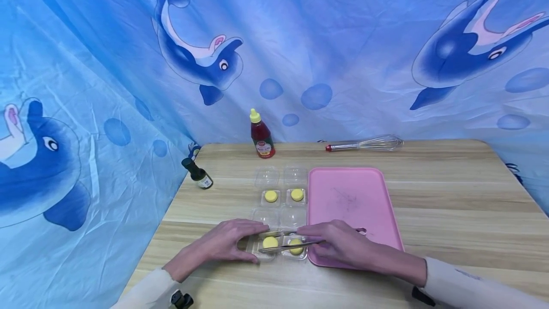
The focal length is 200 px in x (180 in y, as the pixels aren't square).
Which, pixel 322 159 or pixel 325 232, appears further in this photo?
pixel 322 159

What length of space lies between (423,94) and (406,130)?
141mm

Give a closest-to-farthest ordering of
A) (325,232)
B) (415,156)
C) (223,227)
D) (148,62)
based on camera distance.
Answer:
1. (325,232)
2. (223,227)
3. (148,62)
4. (415,156)

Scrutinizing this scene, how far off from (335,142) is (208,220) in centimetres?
51.6

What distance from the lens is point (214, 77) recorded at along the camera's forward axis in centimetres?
54.8

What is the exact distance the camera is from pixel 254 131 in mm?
633

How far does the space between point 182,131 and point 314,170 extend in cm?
50.7

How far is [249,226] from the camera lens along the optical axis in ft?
1.57

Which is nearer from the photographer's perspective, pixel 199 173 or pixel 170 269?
pixel 170 269

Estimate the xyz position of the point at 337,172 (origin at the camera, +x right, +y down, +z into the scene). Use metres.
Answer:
(0.184, 0.062, 0.626)

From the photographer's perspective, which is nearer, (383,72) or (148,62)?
(383,72)

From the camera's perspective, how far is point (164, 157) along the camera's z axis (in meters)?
0.63

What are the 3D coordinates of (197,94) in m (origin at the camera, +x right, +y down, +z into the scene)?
(-0.255, -0.206, 0.618)

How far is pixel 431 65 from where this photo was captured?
44.1cm

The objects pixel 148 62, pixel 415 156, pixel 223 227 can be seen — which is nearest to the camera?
pixel 223 227

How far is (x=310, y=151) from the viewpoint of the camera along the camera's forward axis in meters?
0.72

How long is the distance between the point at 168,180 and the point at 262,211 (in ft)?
1.10

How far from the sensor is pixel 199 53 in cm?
48.0

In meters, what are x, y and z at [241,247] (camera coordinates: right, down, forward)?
(-0.103, 0.283, 0.547)

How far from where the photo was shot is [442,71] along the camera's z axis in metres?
0.45

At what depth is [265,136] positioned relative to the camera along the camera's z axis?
648 millimetres

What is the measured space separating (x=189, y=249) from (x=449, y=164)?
73.9cm

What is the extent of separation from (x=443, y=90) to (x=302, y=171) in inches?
17.34
